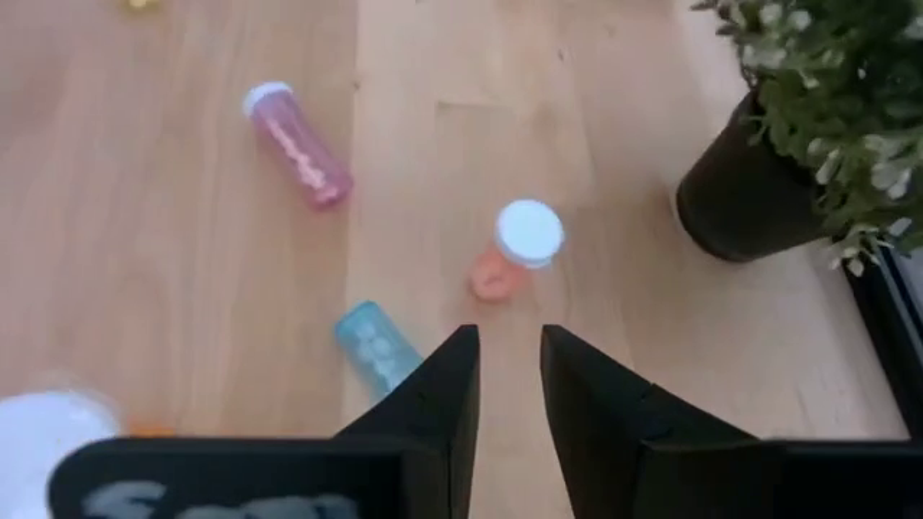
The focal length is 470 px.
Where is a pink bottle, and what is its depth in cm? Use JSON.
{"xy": [270, 105], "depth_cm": 22.4}
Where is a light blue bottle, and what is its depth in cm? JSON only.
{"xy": [385, 359], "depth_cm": 19.3}
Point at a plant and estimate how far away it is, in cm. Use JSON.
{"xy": [828, 51], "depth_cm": 14.4}
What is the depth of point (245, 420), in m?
0.189
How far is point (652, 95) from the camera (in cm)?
31.4
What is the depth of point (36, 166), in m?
0.211
